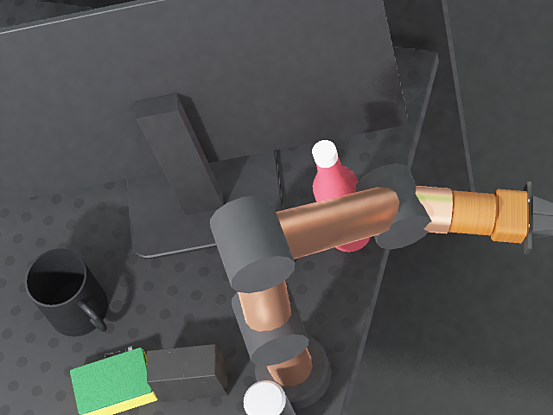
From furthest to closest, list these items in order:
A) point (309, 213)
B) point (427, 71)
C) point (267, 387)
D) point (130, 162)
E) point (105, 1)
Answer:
point (105, 1) → point (427, 71) → point (130, 162) → point (267, 387) → point (309, 213)

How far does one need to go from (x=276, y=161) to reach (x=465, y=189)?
0.570m

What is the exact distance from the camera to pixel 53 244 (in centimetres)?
218.7

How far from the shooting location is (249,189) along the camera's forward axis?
2.157 metres

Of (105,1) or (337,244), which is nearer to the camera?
(337,244)

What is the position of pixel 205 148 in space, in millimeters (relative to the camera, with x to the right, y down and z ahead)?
(-96, -80, 2054)

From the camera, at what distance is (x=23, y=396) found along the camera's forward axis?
2085mm

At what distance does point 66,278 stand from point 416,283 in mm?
798

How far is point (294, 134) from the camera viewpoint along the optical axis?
6.719 ft

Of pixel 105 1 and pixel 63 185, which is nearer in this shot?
pixel 63 185

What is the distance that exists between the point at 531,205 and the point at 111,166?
56.5cm

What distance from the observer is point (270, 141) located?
6.748 ft

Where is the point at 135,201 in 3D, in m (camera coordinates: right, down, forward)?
(-0.202, -0.008, 2.182)

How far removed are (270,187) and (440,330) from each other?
0.642 m

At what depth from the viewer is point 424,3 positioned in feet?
7.075

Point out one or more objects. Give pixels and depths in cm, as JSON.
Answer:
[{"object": "mug", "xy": [60, 286], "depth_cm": 214.2}, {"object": "monitor", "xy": [187, 102], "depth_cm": 195.0}]

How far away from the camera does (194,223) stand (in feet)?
7.047

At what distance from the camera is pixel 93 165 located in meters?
2.061
